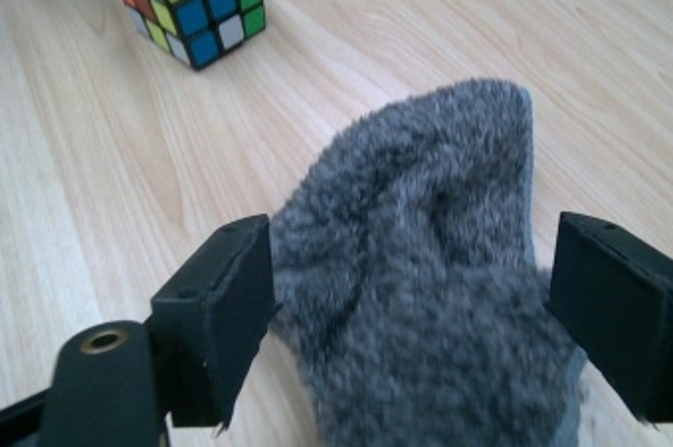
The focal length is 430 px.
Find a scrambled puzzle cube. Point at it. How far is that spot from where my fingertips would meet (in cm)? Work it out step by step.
Where the fingertips would meet: pixel (409, 234), depth ≈ 11.2 cm
Scrambled puzzle cube: pixel (196, 10), depth ≈ 21.3 cm
Ahead = object depth - fingertip depth = 21.3 - 11.2 = 10.1 cm
Right of the fingertips ≈ -9.8 cm
Down from the fingertips ≈ -10.6 cm
Straight-line distance = √(ahead² + right² + down²) = √(10.1² + (-9.8)² + (-10.6)²) = 17.6 cm
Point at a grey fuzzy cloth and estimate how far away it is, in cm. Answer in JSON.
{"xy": [442, 362], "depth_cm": 13.9}
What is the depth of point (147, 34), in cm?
24.9
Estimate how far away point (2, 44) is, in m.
0.235
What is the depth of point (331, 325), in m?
0.156
